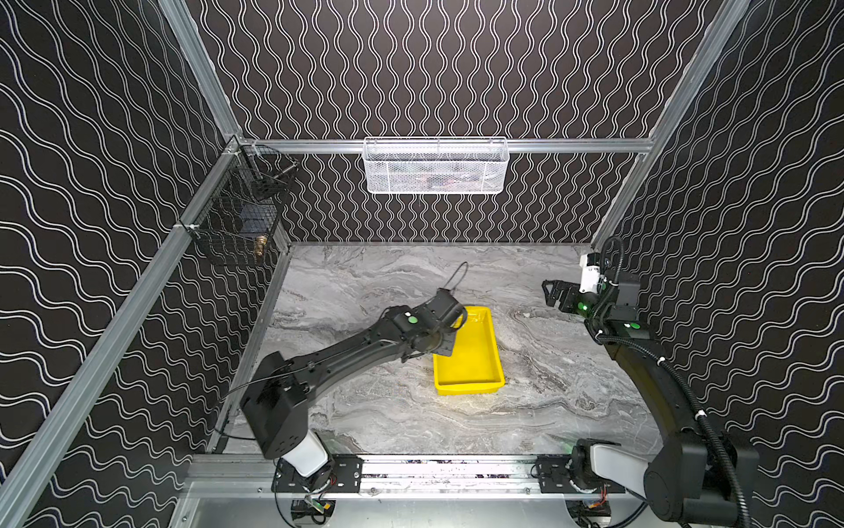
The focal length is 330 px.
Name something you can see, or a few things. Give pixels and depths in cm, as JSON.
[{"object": "clear wire mesh basket", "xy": [412, 162], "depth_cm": 60.9}, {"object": "black wire basket", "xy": [238, 223], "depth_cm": 94.0}]
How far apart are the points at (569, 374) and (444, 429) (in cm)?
38.4
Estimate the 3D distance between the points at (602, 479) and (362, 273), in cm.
86.8
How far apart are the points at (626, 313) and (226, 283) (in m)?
0.979
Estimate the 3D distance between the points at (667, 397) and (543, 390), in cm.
44.0
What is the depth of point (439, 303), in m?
0.627
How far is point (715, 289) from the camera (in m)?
0.743
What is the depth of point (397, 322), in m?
0.569
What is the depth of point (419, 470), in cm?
78.0
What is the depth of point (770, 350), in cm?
61.9
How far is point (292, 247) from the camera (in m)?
1.242
